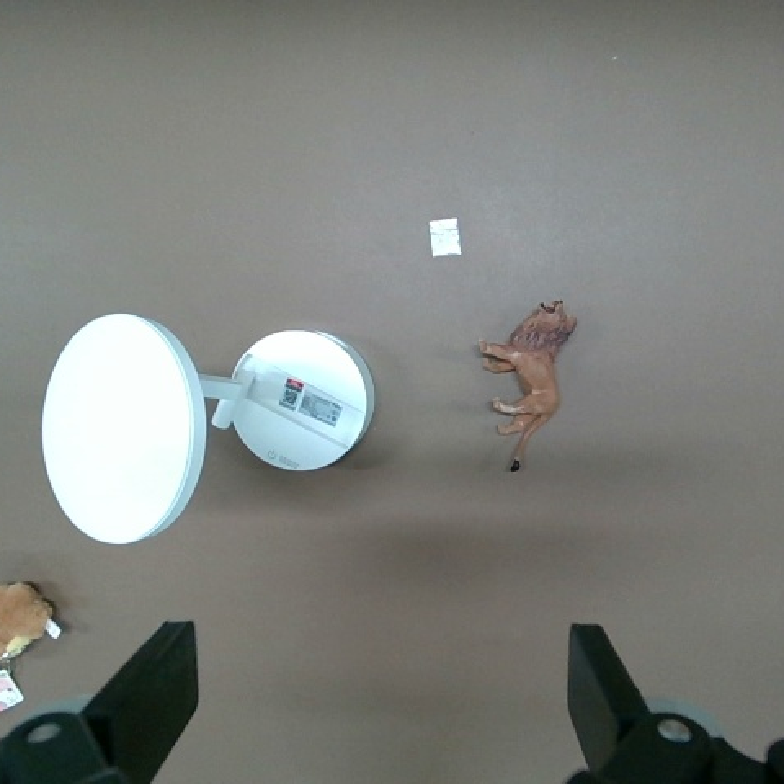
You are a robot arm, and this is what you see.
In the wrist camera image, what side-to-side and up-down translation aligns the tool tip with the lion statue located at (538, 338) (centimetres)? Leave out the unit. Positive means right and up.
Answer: (10.2, 8.0)
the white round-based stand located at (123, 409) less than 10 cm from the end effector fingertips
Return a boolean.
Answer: False
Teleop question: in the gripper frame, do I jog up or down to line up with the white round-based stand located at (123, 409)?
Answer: up
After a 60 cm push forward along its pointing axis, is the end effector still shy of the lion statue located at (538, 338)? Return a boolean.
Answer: False
